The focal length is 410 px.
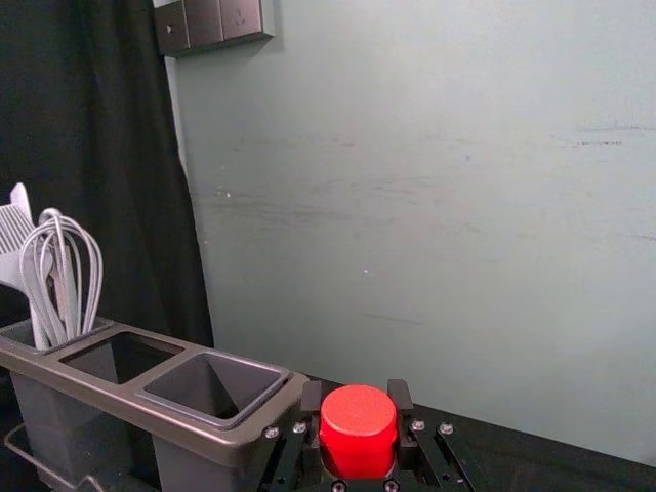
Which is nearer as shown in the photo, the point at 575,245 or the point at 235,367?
the point at 235,367

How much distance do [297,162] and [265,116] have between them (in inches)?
4.36

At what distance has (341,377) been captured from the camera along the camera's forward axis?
2.778ft

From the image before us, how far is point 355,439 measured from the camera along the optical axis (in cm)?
12.9

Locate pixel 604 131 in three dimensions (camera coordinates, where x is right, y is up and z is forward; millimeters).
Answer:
(373, 155, 538)

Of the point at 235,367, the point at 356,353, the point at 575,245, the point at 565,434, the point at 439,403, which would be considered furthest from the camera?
the point at 356,353

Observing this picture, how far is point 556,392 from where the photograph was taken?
0.650 meters

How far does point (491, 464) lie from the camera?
0.352 metres

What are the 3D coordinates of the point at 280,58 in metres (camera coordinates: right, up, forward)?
(-0.085, 0.343, 0.733)

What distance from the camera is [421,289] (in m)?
0.715

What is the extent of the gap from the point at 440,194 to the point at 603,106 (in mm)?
245

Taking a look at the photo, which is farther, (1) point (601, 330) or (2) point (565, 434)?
(2) point (565, 434)

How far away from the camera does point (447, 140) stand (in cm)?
63.3

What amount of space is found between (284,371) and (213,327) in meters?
0.831

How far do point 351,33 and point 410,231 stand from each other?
0.343m

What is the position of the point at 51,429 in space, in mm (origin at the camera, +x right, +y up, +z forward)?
(-183, -122, 265)

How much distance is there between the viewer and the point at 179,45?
2.547 ft

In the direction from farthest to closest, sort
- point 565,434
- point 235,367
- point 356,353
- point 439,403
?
1. point 356,353
2. point 439,403
3. point 565,434
4. point 235,367

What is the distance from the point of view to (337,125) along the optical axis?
28.08 inches

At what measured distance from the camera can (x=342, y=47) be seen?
2.211 feet

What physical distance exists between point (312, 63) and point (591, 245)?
53.5cm

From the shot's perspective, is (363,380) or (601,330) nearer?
(601,330)

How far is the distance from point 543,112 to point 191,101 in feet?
2.208
